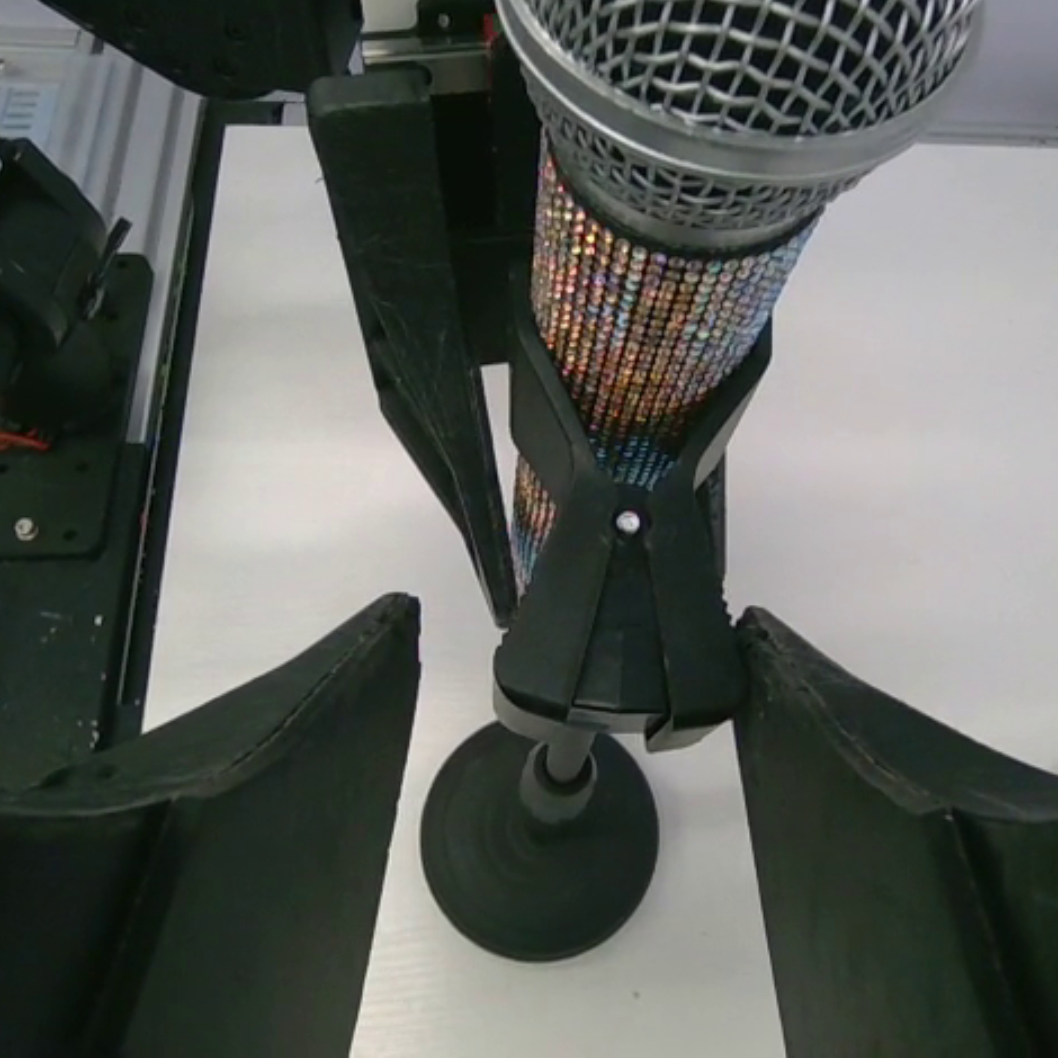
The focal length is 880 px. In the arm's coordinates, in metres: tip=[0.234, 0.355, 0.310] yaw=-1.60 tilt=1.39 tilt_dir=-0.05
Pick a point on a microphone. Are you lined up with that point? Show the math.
Microphone: at (710, 106)
Going straight down, the gripper lands at: (569, 622)
Error right in the picture: about 0.004 m
Error up in the picture: about 0.020 m
Picture right, in the arm's axes = (cos(yaw), sin(yaw)) = (cos(-1.60), sin(-1.60)) = (-0.029, -1.000)
Picture up, in the arm's axes = (-sin(yaw), cos(yaw)) = (1.000, -0.029)
Move = error right * picture right + error up * picture up = 0.004 * (-0.029, -1.000) + 0.020 * (1.000, -0.029) = (0.020, -0.005) m
Goal = tip + move = (0.234, 0.355) + (0.020, -0.005) = (0.254, 0.350) m
Length of the move = sqrt(0.020^2 + (-0.005)^2) = 0.021 m
Lined up (within 0.02 m)? 0.021 >= 0.02, so no
